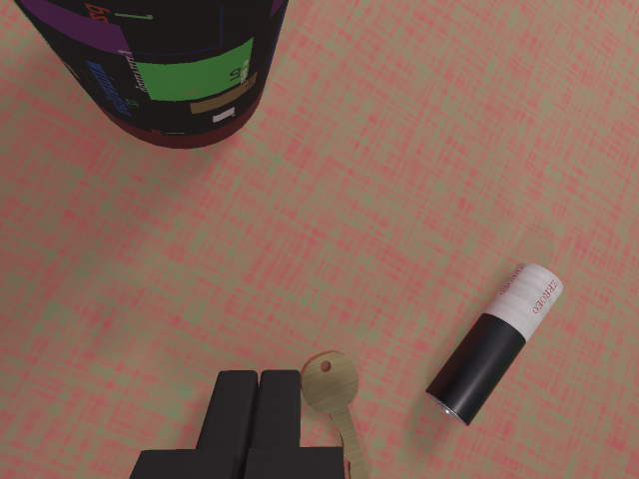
- Please report the distance between the lens and the battery at (494, 342).
- Roughly 13.9 cm from the viewpoint.
- Am I right that the spot at pixel (478, 41) is closer to the camera than the spot at pixel (271, 229), or not? Return a boolean.
- false
- please estimate depth for the key at (334, 401)
- I'd estimate 13.7 cm.
- Measure how far the key at (334, 401) and the spot at pixel (478, 41) are from each other.
- About 15.8 cm apart.
- how far away is the spot at pixel (319, 172) from the camera in this shot
- The spot at pixel (319, 172) sits about 14.2 cm away.
- Which one is less deep in the scene, the spot at pixel (617, 69) or the spot at pixel (73, 475)?
- Should be the spot at pixel (73, 475).
